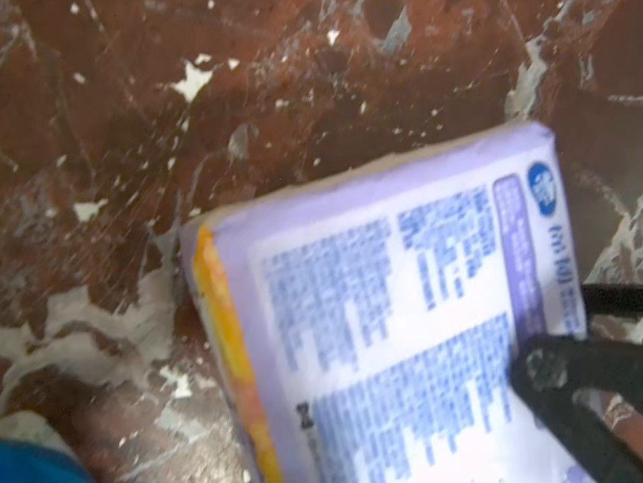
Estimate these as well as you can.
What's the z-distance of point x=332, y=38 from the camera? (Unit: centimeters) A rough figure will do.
16

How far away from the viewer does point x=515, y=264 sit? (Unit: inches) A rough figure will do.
5

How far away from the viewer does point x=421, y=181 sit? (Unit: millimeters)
112

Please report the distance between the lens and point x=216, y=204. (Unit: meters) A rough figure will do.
0.15

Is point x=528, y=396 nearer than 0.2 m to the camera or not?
yep

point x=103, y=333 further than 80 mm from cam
yep

